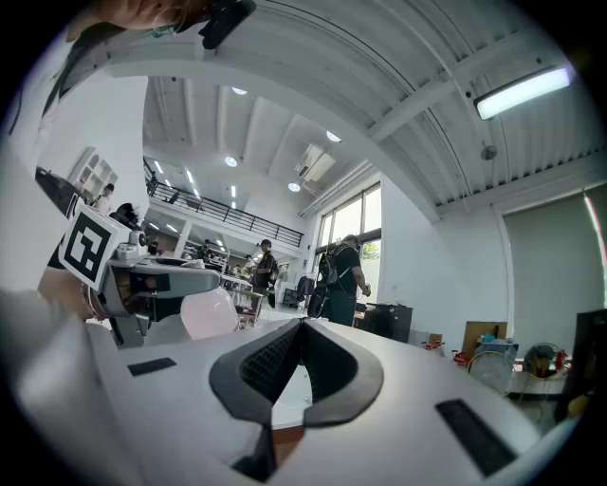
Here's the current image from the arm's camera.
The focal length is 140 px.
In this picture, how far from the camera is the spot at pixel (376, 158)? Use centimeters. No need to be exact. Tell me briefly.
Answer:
142 cm or so.
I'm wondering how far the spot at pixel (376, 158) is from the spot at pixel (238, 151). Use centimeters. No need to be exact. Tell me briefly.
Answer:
Close to 686 cm.
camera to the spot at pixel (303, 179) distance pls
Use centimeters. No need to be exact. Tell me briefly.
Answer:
Close to 644 cm.
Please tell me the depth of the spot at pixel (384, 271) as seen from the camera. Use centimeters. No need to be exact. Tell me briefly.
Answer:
Maybe 289 cm.
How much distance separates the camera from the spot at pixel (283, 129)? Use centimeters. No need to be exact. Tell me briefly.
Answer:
About 455 cm.
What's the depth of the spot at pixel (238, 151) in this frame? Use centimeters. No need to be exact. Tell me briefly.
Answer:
576 cm.
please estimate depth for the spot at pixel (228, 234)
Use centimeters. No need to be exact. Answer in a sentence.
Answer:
It's roughly 566 cm from the lens.
